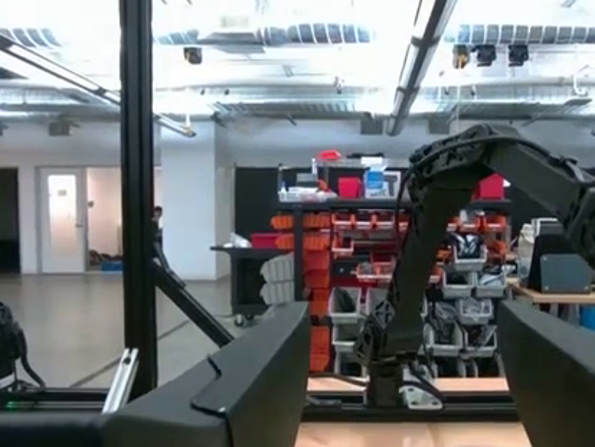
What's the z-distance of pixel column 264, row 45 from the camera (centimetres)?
417.9
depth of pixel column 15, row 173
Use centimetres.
561.4
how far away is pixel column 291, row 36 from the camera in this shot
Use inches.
157.6
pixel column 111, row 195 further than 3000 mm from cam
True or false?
true
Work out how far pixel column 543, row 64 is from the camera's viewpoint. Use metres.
4.201
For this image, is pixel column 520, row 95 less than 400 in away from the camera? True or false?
true
